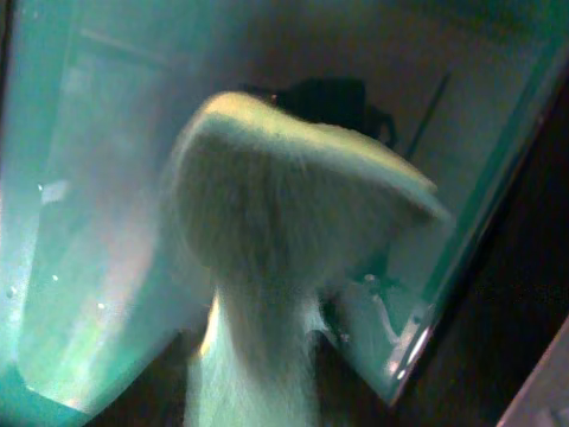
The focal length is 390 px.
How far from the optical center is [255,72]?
0.123 m

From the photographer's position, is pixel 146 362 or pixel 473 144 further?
pixel 146 362

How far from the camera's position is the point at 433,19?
116mm

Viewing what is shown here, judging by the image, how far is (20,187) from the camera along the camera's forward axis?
13.9 centimetres

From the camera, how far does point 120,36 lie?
123 mm

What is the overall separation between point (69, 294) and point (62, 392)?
0.050 meters

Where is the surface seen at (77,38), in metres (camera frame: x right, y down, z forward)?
(-0.070, -0.059, 0.124)

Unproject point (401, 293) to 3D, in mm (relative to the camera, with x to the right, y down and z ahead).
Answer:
(40, 28, 138)

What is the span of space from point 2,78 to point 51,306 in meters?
0.090

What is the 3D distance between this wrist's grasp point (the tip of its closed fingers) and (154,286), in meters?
0.066

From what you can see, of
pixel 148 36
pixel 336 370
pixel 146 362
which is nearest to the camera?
pixel 336 370

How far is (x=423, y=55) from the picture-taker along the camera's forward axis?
0.389 feet

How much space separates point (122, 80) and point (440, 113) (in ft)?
0.341

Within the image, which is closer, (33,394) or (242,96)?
(242,96)

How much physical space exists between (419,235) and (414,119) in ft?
0.124

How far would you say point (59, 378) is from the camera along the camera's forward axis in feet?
0.526

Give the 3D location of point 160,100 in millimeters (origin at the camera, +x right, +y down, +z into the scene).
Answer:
(-42, -39, 128)

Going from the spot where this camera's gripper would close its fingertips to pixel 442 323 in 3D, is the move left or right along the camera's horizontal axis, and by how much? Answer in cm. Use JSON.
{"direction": "right", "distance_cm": 6.3}

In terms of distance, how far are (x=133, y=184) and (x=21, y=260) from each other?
6.0cm

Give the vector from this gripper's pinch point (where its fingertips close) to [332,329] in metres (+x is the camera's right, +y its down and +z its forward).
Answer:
(0.027, 0.009, 0.049)

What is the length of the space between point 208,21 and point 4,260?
4.85 inches

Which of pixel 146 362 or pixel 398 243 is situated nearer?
pixel 398 243

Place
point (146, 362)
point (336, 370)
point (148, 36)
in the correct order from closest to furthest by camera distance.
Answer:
point (336, 370), point (148, 36), point (146, 362)

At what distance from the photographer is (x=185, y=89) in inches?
4.97

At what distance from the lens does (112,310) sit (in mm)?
150

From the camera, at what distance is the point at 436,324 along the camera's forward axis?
13.9 cm

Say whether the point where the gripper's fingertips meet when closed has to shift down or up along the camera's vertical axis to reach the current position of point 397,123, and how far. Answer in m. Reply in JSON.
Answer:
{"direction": "up", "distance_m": 0.062}
